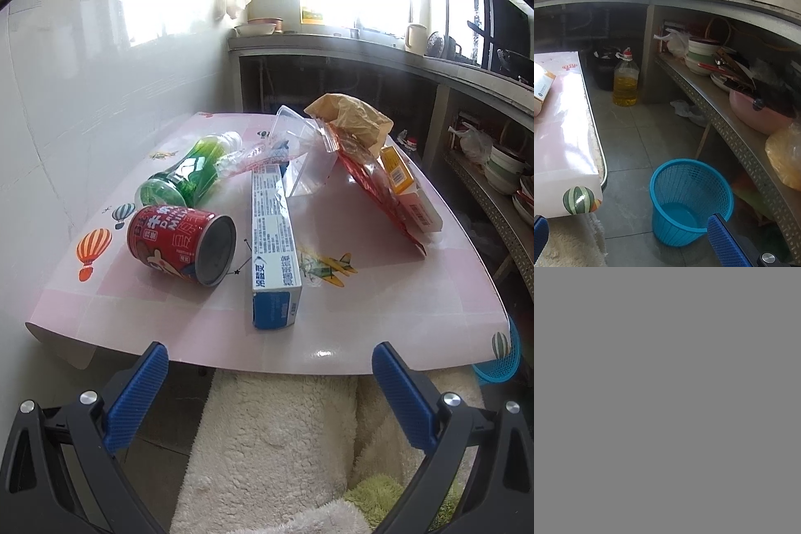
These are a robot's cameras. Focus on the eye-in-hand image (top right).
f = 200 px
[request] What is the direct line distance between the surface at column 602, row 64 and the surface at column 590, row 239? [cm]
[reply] 124.0
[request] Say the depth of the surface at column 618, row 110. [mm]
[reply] 1159
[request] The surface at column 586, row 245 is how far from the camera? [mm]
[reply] 173
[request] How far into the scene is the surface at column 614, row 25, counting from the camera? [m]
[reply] 1.332
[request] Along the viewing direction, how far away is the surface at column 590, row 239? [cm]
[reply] 18.5
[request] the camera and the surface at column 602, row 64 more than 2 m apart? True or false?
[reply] false
